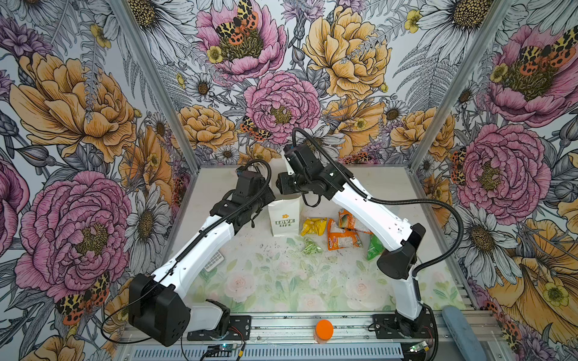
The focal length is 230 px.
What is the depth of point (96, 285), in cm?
64.8
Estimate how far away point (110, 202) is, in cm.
69.9
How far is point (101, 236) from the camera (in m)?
0.669
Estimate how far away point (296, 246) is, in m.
0.945
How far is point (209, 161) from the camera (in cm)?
125.9
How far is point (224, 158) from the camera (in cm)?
124.8
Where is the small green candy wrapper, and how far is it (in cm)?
(310, 248), 89.6 cm
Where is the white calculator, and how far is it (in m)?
(218, 257), 0.896 m
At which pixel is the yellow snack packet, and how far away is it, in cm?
(318, 226), 90.7 cm
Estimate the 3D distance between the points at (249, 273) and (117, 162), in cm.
58.4
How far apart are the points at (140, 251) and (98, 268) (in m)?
0.176
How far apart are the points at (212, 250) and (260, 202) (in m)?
0.217
